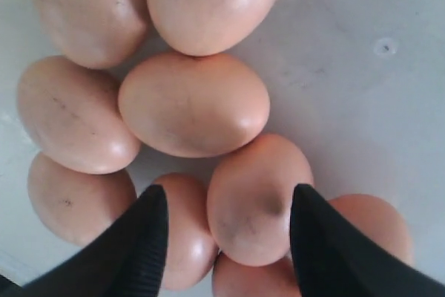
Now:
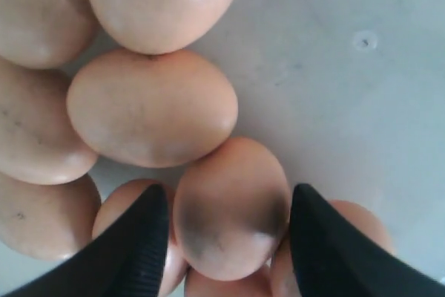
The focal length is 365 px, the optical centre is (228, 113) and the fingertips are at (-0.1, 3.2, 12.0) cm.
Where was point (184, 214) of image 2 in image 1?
[217, 203]
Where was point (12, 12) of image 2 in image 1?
[81, 17]
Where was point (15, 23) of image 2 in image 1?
[82, 27]
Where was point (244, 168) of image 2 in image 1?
[272, 162]
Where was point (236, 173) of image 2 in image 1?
[265, 166]
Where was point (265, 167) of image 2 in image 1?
[291, 161]
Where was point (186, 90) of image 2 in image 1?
[225, 89]
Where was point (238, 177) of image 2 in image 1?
[266, 169]
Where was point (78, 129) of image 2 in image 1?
[127, 122]
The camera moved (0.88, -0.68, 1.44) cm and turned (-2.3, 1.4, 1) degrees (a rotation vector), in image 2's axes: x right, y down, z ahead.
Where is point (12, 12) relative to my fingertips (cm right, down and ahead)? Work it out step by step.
Match in image 1: (81, 17)
Lens distortion: small
With the camera's turn undone = (81, 17) rotated by (2.3, -1.4, -1) degrees = (67, 3)
Shift in x = 67 - 12 = 55 px
Pixels from centre = 67 - 228 = -161 px
Depth = (focal length × move right - pixels from centre × move ahead) / shift = (365 × 0.88 - (-161) × 1.44) / 55 = (321.2 - (-231.84)) / 55 = 553.04 / 55 = 10.1 cm
Right of the camera = (x - centre x) × depth / focal length = (12 - 228) × 10.1 / 365 = -6.0 cm
Down from the camera = (y - centre y) × depth / focal length = (12 - 113) × 10.1 / 365 = -2.8 cm
Offset = (right, down, depth) - fingertips = (-6.0, -2.8, 10.1) - (-0.1, 3.2, 12.0) = (-5.9, -6.0, -1.9) cm
Is that point where the fingertips would close? no
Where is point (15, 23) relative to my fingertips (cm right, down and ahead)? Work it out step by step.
Match in image 1: (82, 27)
Lens distortion: small
With the camera's turn undone = (82, 27) rotated by (2.3, -1.4, -1) degrees = (68, 13)
Shift in x = 68 - 15 = 53 px
Pixels from centre = 68 - 228 = -160 px
Depth = (focal length × move right - pixels from centre × move ahead) / shift = (365 × 0.88 - (-160) × 1.44) / 53 = (321.2 - (-230.4)) / 53 = 551.6 / 53 = 10.4 cm
Right of the camera = (x - centre x) × depth / focal length = (15 - 228) × 10.4 / 365 = -6.1 cm
Down from the camera = (y - centre y) × depth / focal length = (23 - 113) × 10.4 / 365 = -2.6 cm
Offset = (right, down, depth) - fingertips = (-6.1, -2.6, 10.4) - (-0.1, 3.2, 12.0) = (-6.0, -5.8, -1.6) cm
Is that point where the fingertips would close? no
